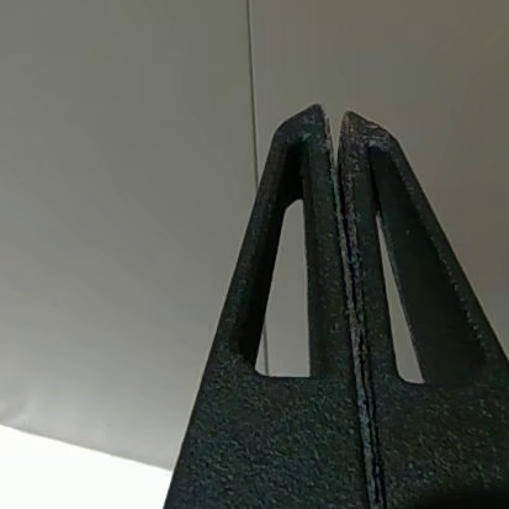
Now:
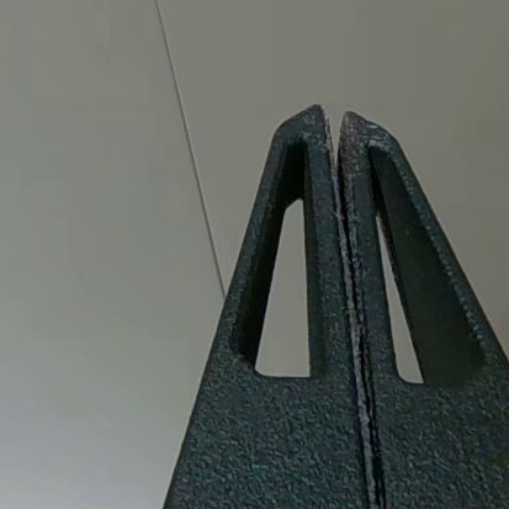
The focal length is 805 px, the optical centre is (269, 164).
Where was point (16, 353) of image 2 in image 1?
[40, 200]
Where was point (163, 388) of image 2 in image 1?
[180, 254]
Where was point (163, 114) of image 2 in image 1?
out of view
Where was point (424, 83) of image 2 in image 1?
out of view
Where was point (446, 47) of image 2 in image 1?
out of view
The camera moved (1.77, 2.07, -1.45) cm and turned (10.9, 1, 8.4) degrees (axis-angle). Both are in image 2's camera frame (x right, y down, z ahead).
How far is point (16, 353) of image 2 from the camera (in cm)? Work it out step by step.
Same point in image 1: (40, 200)
Lens distortion: small
With the camera's turn undone = (40, 200) rotated by (-10.9, -1, -8.4) degrees = (37, 393)
Disparity in y = 393 − 353 = 40 px
Pixels from centre = 393 − 164 = 229 px
Depth = (focal length × move down − pixels from centre × move ahead) ÷ disparity = (805 × 2.07 − 229 × (-1.45)) ÷ 40 = (1666.35 − (-332.05)) ÷ 40 = 1998.4 ÷ 40 = 50.0 cm
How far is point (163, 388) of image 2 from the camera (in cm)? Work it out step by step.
Same point in image 1: (180, 254)
Lens distortion: small
With the camera's turn undone = (180, 254) rotated by (-10.9, -1, -8.4) degrees = (188, 428)
Disparity in y = 428 − 388 = 40 px
Pixels from centre = 428 − 164 = 264 px
Depth = (focal length × move down − pixels from centre × move ahead) ÷ disparity = (805 × 2.07 − 264 × (-1.45)) ÷ 40 = (1666.35 − (-382.8)) ÷ 40 = 2049.15 ÷ 40 = 51.2 cm
